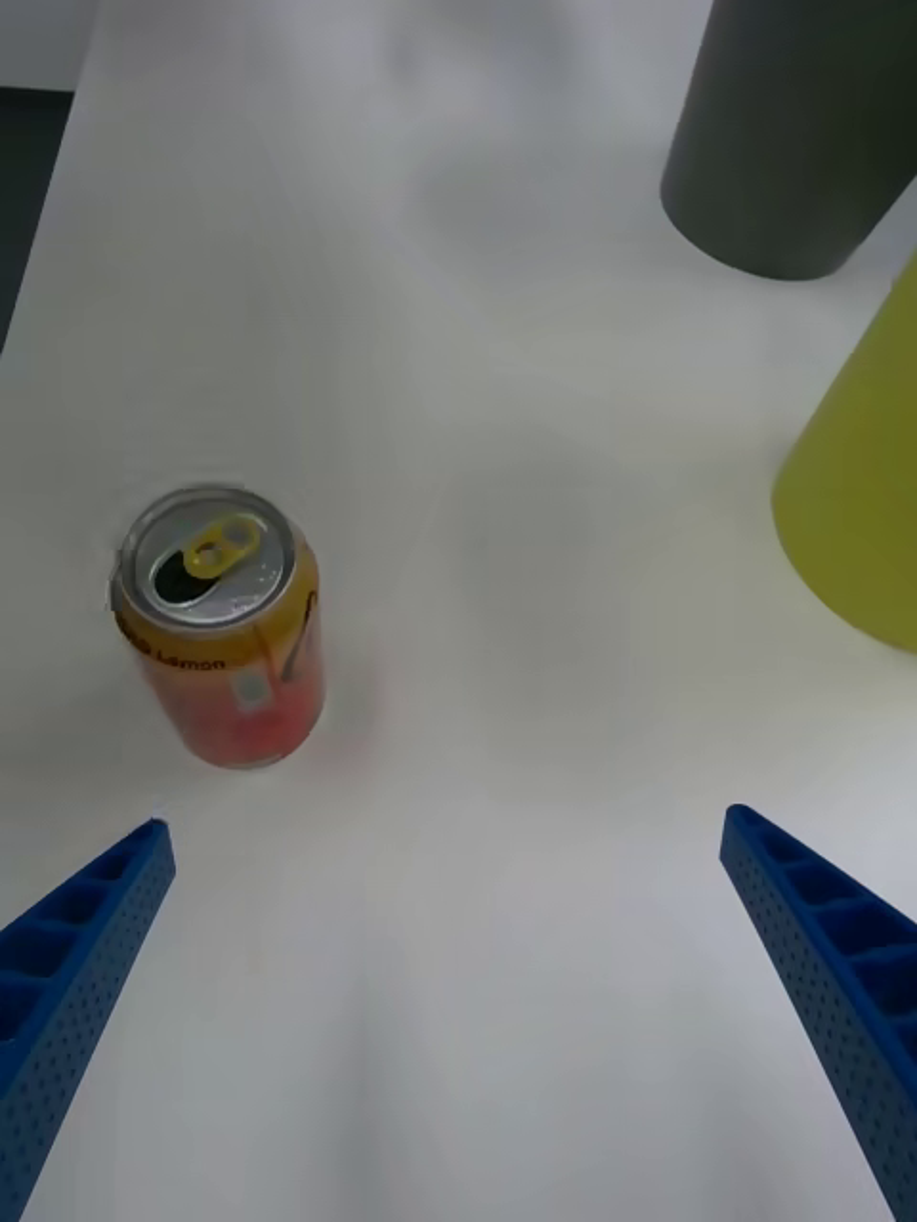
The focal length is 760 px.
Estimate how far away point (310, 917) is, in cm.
29.6
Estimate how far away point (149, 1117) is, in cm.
25.5
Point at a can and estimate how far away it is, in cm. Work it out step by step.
Location: (224, 613)
Edge pixels: (144, 669), (317, 576)
Apparent size = √((317 − 144)² + (669 − 576)²) = 196 px
Real size ≈ 6.2 cm
Depth = focal length × real size ÷ apparent size = 760 × 6.2 ÷ 196 = 24.0 cm
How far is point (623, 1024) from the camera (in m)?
0.30
